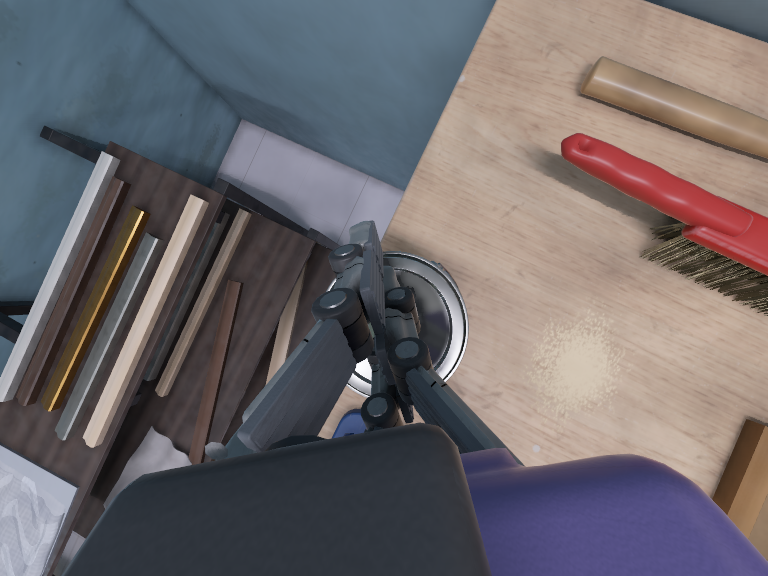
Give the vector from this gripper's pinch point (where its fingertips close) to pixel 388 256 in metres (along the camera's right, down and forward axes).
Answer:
(0.003, -0.026, 0.046)

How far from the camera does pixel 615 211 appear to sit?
0.938 ft

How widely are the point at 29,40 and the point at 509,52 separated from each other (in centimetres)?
101.9

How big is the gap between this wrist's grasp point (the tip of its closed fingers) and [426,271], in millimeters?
47

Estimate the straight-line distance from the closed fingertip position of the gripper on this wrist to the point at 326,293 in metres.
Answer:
0.064

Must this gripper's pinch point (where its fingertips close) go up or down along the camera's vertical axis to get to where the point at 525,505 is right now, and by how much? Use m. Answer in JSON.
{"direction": "down", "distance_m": 0.022}

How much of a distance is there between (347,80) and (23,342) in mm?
947

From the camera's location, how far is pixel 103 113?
81.6cm

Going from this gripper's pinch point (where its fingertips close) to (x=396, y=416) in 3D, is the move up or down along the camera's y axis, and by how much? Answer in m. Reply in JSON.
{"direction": "down", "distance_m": 0.047}

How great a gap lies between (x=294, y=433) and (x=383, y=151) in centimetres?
97.0

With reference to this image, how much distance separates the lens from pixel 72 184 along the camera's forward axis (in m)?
0.823

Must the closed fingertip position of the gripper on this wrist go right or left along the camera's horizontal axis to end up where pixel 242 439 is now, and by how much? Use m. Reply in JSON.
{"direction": "left", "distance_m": 0.028}

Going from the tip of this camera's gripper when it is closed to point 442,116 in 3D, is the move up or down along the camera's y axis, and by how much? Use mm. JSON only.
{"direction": "up", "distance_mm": 185}

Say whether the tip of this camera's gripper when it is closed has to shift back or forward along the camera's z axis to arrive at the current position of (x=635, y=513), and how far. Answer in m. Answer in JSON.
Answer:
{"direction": "back", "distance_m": 0.122}

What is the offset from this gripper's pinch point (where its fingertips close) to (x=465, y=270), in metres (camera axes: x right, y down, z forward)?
(0.084, -0.023, 0.145)

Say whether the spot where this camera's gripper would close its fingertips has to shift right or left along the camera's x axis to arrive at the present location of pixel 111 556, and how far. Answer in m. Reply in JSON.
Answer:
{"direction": "left", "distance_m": 0.020}

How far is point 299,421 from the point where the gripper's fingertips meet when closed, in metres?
0.092

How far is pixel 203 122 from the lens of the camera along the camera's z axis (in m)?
1.107

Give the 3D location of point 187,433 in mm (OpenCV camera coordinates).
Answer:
(-596, 442, 879)

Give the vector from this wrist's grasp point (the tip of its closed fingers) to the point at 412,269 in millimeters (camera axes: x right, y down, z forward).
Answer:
(19, -17, 36)
